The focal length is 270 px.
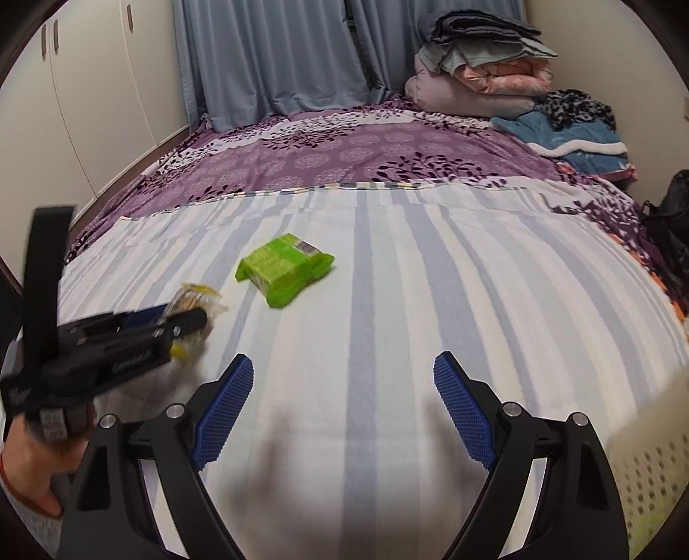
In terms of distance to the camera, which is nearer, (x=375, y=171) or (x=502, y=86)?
(x=375, y=171)

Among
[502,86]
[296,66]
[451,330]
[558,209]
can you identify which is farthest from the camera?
[296,66]

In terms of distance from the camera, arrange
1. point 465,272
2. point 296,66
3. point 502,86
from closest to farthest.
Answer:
point 465,272, point 502,86, point 296,66

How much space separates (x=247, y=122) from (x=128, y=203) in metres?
0.719

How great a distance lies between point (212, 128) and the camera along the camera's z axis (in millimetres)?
1147

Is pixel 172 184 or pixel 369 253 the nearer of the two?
pixel 369 253

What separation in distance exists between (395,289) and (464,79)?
3.439ft

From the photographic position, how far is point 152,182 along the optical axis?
2.619 ft

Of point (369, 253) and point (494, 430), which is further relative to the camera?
point (369, 253)

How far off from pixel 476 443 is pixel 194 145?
4.732 ft

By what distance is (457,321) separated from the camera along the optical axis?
0.184m

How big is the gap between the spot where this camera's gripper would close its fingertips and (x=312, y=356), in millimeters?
57

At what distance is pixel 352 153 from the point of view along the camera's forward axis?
652 millimetres

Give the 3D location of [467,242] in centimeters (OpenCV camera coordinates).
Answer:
(13.2, -4.4, 25.9)

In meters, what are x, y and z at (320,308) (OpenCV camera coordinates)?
(-0.019, 0.019, 0.212)

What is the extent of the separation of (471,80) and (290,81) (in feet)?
2.757

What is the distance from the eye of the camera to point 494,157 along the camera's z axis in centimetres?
59.1

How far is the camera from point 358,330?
0.627 ft

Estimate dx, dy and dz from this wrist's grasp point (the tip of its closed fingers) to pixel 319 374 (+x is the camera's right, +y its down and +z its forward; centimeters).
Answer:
(-1.7, 2.3, 3.9)

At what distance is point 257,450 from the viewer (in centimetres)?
13.2

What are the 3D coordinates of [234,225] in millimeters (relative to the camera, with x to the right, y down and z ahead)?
(-157, -85, 354)

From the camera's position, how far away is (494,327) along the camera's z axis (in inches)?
6.84

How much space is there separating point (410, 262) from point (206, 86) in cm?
144.2

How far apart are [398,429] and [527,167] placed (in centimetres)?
74.7

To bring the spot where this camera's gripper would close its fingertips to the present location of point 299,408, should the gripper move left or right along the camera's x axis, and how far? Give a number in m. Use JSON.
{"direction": "left", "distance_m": 0.029}

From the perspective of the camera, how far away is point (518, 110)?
74.5 cm

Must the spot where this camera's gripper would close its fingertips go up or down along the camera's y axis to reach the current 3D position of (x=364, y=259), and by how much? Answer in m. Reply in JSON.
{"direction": "up", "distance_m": 0.060}
